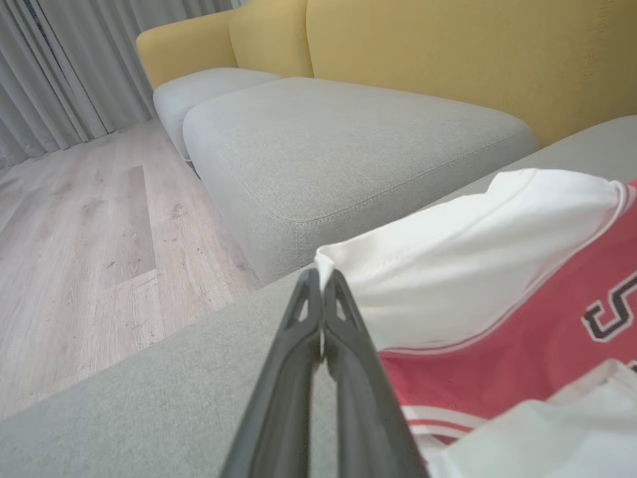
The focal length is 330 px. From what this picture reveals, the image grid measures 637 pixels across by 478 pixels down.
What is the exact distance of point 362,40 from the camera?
41.02 inches

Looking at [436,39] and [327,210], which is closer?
[327,210]

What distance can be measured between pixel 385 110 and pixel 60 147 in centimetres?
323.2

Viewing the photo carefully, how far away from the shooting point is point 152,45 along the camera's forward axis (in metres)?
2.11

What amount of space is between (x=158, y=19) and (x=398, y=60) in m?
2.75

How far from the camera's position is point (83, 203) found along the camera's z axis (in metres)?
1.62

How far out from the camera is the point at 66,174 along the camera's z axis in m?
2.13

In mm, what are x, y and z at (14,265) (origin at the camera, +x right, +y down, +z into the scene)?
(-1187, 104, 1218)

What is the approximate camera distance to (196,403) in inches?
8.25

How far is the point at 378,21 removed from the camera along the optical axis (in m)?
0.95

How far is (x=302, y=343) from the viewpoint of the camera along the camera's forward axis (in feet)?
0.25

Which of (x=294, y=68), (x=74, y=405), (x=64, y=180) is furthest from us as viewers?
(x=64, y=180)

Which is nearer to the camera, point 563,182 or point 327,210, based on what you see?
point 563,182

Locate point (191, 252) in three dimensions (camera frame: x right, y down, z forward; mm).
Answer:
(-417, 45, 1064)

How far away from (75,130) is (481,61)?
3280 millimetres

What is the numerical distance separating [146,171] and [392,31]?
1.52m

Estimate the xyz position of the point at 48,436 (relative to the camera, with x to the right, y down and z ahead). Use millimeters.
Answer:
(-195, 142, 217)

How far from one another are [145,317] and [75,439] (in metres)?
0.72

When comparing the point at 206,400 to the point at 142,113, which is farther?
the point at 142,113

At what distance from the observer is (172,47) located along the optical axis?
2.13 metres

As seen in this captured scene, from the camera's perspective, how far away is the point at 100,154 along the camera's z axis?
7.791 feet

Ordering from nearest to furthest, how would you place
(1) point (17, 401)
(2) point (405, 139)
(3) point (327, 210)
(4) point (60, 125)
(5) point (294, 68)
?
1. (3) point (327, 210)
2. (2) point (405, 139)
3. (1) point (17, 401)
4. (5) point (294, 68)
5. (4) point (60, 125)
